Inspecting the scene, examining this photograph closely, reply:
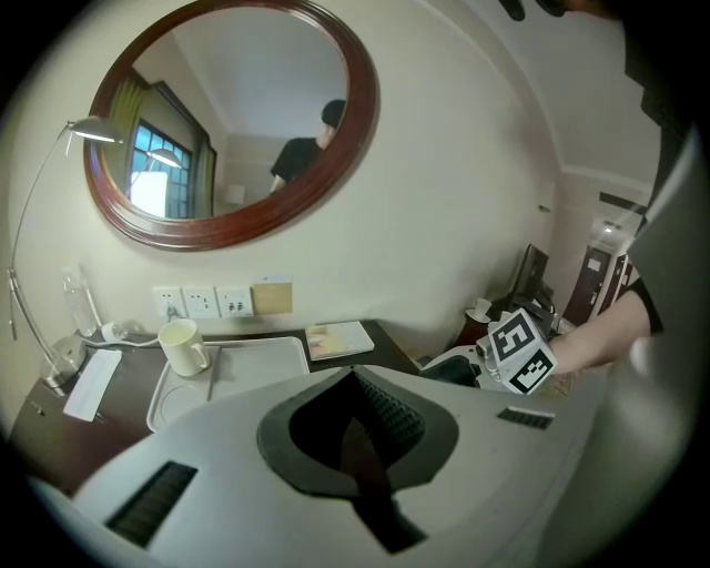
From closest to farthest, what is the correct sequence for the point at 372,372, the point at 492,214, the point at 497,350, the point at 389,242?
the point at 372,372, the point at 497,350, the point at 389,242, the point at 492,214

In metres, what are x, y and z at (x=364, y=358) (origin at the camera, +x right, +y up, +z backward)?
(0.036, -0.201, -0.411)

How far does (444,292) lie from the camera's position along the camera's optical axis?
723 millimetres

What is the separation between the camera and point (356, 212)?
43.0 cm

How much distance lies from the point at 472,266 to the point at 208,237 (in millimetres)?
1044

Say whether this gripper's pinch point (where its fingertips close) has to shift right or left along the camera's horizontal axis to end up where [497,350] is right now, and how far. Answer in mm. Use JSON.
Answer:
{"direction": "right", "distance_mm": 178}

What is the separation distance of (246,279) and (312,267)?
17.2 centimetres

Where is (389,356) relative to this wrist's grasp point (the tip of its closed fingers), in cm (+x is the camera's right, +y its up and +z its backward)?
(10.0, -15.2, -31.9)

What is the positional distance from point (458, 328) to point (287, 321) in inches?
40.68

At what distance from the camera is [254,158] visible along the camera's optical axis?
281 mm

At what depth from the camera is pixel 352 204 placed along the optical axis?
1.371 ft

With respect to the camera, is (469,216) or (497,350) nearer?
(497,350)

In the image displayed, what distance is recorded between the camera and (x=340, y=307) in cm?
52.5

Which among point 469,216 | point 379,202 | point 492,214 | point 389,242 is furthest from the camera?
point 492,214

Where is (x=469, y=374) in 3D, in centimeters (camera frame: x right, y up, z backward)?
(19.0, -14.8, -21.3)

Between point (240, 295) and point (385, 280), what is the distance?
0.438 m

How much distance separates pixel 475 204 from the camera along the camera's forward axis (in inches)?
23.52

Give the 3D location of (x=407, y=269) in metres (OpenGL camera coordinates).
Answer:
(0.203, 0.046, -0.575)

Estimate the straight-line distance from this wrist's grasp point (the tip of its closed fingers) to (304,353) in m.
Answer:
0.303

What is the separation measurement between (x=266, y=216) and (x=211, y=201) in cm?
13.1

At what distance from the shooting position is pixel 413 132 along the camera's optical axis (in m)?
0.388

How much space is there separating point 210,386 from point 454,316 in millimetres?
1073

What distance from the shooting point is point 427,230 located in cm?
54.6

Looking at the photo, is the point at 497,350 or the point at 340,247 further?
the point at 340,247

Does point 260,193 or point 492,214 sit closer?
point 260,193

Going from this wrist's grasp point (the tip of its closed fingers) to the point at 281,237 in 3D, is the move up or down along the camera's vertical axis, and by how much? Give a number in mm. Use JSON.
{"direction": "up", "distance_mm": 161}

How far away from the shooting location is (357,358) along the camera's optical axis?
1.339 feet
